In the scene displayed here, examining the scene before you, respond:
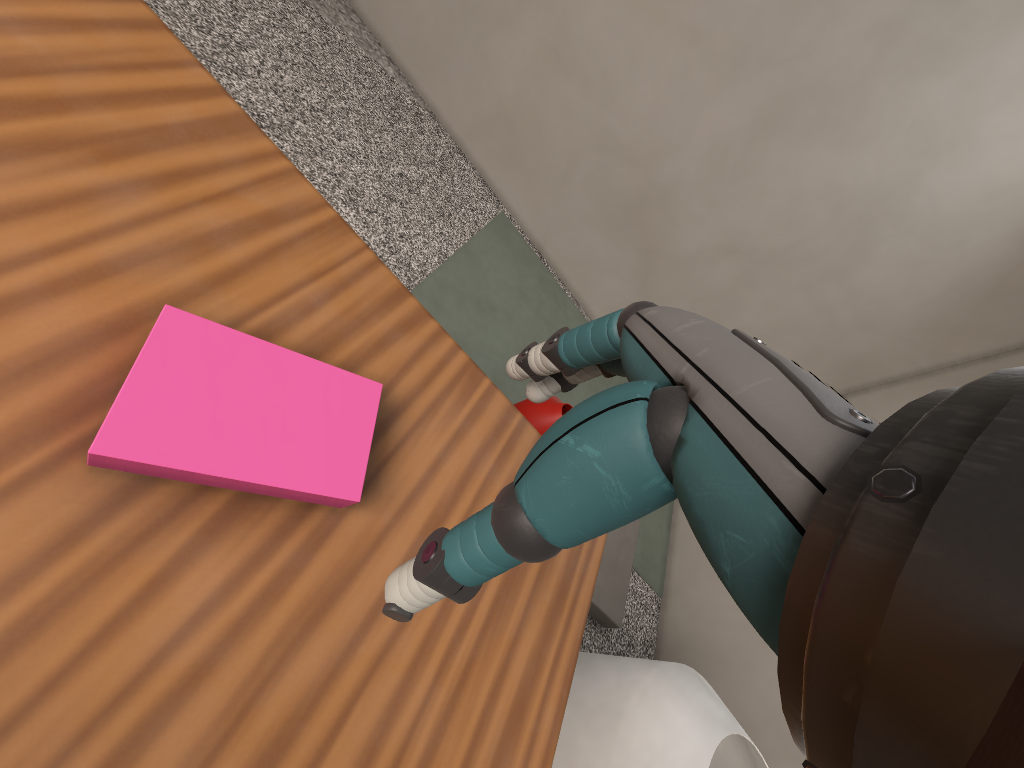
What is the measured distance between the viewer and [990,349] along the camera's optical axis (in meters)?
1.660

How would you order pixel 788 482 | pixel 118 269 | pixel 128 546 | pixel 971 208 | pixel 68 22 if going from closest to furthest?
1. pixel 788 482
2. pixel 128 546
3. pixel 118 269
4. pixel 68 22
5. pixel 971 208

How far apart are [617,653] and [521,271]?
1.594 m

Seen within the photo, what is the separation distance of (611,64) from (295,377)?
1.799 m

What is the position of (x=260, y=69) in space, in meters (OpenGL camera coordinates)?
(-0.788, 0.986, -1.315)

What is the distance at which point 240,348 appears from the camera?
24.7 centimetres

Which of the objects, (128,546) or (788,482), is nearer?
(788,482)

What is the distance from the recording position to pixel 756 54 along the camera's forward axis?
4.535 ft

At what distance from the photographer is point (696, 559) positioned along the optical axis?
186.5 centimetres

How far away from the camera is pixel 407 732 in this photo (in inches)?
10.46

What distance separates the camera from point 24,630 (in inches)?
7.01

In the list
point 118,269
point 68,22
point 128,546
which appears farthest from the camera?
point 68,22

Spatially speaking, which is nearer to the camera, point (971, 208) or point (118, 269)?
point (118, 269)

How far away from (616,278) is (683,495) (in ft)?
6.920

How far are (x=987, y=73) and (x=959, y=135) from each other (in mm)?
160

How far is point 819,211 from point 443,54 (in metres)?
1.607

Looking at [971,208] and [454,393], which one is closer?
[454,393]

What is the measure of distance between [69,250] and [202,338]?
0.277 feet

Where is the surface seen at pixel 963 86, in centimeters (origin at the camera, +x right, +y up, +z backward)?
(135.7, 89.4, -126.2)

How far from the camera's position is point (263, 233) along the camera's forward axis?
31.1cm

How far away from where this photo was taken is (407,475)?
326 mm

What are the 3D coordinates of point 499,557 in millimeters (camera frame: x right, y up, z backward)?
(-3, -39, -95)

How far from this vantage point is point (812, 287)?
175.6cm
